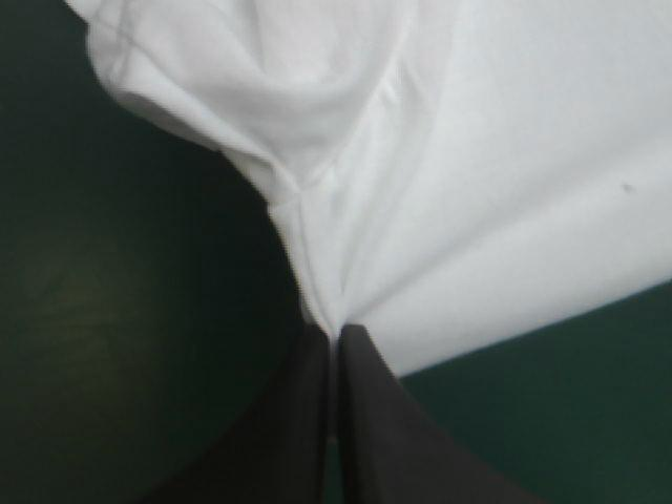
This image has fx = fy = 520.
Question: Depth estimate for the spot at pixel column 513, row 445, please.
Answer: 16.8 centimetres

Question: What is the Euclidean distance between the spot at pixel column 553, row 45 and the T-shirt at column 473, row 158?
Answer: 4.4 centimetres

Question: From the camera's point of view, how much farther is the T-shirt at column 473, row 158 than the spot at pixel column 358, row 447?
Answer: 8.6 centimetres

